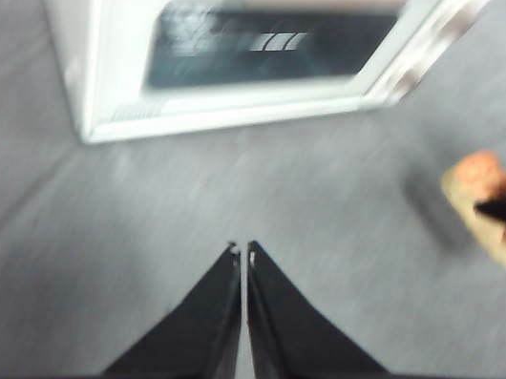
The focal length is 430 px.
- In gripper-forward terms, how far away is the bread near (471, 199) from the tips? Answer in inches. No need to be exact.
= 9
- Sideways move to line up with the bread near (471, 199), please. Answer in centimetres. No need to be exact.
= right 20
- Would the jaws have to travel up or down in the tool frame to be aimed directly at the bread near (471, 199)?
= down
